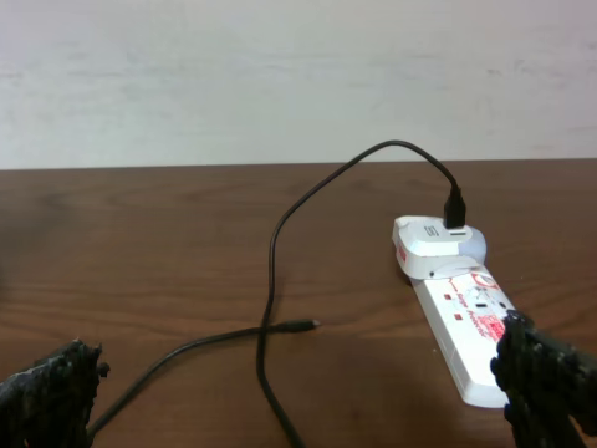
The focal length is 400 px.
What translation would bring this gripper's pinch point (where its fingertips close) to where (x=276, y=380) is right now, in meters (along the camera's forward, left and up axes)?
(0.188, 0.011, -0.075)

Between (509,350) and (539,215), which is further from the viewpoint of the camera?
(539,215)

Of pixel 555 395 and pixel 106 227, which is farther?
pixel 106 227

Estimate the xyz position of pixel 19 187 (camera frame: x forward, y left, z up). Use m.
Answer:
(0.538, 0.386, 0.051)

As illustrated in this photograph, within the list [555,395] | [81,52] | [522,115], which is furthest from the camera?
[522,115]

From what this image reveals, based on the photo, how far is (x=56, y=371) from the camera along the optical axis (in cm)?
7.8

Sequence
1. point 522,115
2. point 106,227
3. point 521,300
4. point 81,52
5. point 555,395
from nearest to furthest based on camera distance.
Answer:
point 555,395, point 521,300, point 106,227, point 81,52, point 522,115

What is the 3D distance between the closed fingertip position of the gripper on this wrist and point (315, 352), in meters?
0.218

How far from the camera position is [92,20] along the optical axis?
507 millimetres

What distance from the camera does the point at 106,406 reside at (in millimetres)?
263

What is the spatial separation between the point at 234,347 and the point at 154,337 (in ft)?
0.213

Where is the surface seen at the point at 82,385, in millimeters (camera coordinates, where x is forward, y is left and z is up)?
(86, 47, -35)

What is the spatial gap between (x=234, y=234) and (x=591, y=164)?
525 millimetres

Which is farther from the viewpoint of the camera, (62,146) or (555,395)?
(62,146)

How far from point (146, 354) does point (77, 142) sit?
1.388ft

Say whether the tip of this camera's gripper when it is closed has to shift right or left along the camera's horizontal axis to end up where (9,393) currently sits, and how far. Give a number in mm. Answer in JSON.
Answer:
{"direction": "left", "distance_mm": 47}

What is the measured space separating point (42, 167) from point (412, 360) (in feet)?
1.977

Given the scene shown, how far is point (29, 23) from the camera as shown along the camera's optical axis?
50.8 centimetres

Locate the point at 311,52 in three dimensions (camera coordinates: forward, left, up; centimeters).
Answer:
(53.3, -1.7, 22.7)

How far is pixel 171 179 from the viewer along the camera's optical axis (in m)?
0.557

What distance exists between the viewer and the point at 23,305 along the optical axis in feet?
1.130

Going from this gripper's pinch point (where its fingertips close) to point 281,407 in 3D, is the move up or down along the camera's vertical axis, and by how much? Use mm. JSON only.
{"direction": "down", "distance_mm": 86}

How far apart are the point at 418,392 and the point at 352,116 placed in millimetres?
403

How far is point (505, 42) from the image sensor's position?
0.530 metres

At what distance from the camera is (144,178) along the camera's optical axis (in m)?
0.561

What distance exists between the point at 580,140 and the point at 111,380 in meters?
0.671

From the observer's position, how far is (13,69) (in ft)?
1.755
